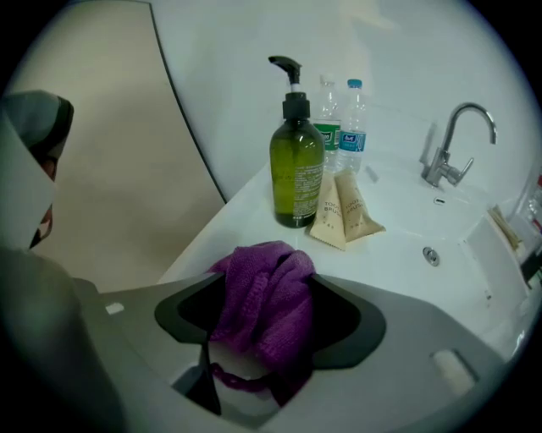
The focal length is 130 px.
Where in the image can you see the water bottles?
(335, 127)

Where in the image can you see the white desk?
(398, 233)

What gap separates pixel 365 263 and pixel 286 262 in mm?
107

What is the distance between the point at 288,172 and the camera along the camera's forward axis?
12.6 cm

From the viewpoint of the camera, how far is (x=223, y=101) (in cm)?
32.8

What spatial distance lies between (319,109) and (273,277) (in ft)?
1.085

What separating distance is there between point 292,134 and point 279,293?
130 millimetres

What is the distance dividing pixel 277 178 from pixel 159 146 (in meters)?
0.465

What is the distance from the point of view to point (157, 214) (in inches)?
13.09

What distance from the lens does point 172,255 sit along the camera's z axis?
37.3 centimetres

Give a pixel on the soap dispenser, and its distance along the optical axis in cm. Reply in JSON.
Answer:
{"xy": [296, 161], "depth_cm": 11.6}

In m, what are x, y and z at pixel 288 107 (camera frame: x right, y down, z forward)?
(0.016, -0.100, 0.100)

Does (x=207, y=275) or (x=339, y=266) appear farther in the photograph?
(x=339, y=266)

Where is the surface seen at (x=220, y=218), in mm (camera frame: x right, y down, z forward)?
(-70, 7, 170)

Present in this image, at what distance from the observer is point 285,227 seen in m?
0.171

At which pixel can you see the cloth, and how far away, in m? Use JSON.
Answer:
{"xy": [253, 287], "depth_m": 0.069}

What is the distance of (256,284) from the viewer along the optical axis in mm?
70

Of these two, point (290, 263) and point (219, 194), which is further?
point (219, 194)

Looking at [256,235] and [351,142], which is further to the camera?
[351,142]

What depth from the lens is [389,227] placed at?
15.4 centimetres

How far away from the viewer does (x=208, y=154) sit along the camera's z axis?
472mm
